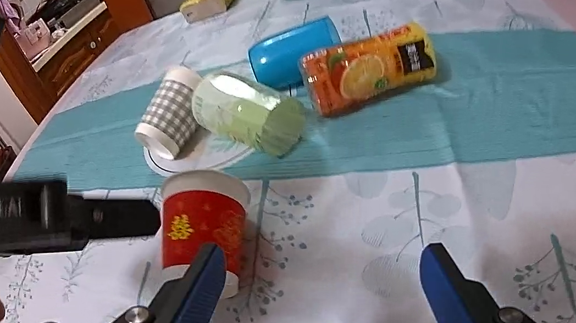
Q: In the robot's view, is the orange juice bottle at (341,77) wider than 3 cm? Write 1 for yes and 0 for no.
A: 1
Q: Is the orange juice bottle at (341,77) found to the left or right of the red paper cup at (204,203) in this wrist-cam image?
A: Right.
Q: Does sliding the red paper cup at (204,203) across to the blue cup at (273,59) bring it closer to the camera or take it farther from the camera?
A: Farther.
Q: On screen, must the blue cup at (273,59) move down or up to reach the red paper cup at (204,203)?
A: Down.
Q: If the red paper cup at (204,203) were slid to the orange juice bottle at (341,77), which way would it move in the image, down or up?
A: Up.
